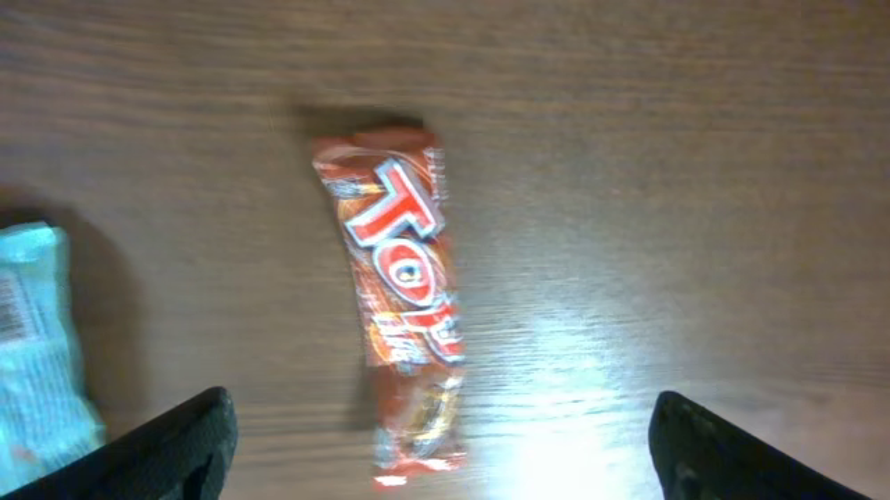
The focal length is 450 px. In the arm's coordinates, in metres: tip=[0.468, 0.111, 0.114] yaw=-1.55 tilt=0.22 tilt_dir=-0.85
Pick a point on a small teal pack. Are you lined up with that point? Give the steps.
Small teal pack: pixel (50, 428)
Going straight down, the gripper lands at: (401, 268)
Error right in the picture ≈ -0.134 m
Error up in the picture ≈ -0.053 m
Picture right, in the arm's axes = (cos(yaw), sin(yaw)) = (cos(-1.55), sin(-1.55)) = (0.021, -1.000)
Picture up, in the arm's axes = (-sin(yaw), cos(yaw)) = (1.000, 0.021)
Move = error right * picture right + error up * picture up = -0.134 * (0.021, -1.000) + (-0.053) * (1.000, 0.021) = (-0.056, 0.133) m
New position = tip + move = (0.468, 0.111) + (-0.056, 0.133) = (0.412, 0.244) m
Length of the move = sqrt((-0.056)^2 + 0.133^2) = 0.144 m
Lined up (within 0.02 m)? 0.144 >= 0.02, so no
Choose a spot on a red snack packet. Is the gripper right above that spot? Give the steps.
Red snack packet: pixel (378, 167)
Going straight down, the gripper lands at: (401, 268)
Error right in the picture ≈ -0.008 m
Error up in the picture ≈ 0.041 m
Picture right, in the arm's axes = (cos(yaw), sin(yaw)) = (cos(-1.55), sin(-1.55)) = (0.021, -1.000)
Picture up, in the arm's axes = (-sin(yaw), cos(yaw)) = (1.000, 0.021)
Move = error right * picture right + error up * picture up = -0.008 * (0.021, -1.000) + 0.041 * (1.000, 0.021) = (0.041, 0.009) m
New position = tip + move = (0.468, 0.111) + (0.041, 0.009) = (0.509, 0.120) m
Length of the move = sqrt(0.041^2 + 0.009^2) = 0.042 m
Lined up (within 0.02 m)? 0.042 >= 0.02, so no
